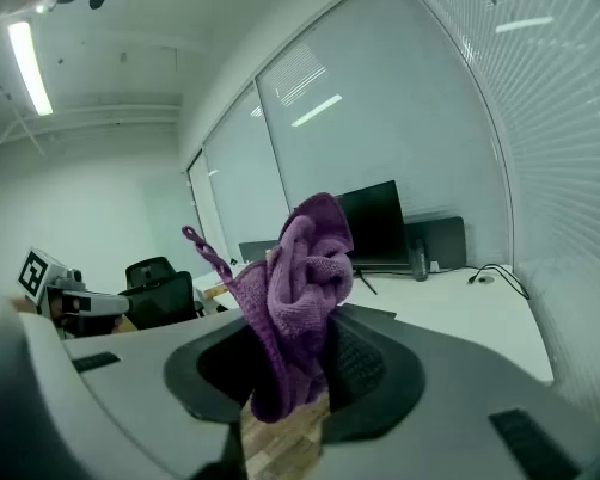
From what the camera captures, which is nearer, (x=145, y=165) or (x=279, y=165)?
(x=279, y=165)

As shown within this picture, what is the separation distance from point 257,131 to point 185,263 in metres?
2.38

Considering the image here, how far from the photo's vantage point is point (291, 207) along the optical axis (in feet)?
4.25

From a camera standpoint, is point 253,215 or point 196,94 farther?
point 196,94

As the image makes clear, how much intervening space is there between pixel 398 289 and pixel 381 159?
0.63 m

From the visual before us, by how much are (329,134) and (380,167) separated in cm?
36.7

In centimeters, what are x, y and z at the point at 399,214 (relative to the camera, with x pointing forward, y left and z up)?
(65.5, -39.4, 9.5)

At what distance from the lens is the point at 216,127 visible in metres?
1.73

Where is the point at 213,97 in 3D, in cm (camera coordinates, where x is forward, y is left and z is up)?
(158.1, 100.9, 163.4)

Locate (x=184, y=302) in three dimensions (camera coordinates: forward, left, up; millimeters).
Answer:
(1116, 800, -456)

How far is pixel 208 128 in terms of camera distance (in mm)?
1771

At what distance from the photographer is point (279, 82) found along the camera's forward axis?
40.61 inches

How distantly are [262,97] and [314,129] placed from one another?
2.109 feet

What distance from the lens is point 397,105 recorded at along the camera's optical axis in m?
0.66

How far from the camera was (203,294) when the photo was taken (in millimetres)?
1316

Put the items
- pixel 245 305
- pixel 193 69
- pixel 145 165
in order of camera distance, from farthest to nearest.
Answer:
pixel 145 165 > pixel 193 69 > pixel 245 305

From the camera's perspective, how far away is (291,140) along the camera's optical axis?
44.36 inches

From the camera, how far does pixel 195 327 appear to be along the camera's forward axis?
7.4cm

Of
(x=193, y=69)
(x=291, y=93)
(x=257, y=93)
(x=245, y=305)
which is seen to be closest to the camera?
(x=245, y=305)

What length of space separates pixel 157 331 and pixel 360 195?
31.45 inches

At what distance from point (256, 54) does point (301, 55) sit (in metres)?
0.54

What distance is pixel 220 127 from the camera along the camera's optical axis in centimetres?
168.6

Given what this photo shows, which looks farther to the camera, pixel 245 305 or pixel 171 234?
pixel 171 234
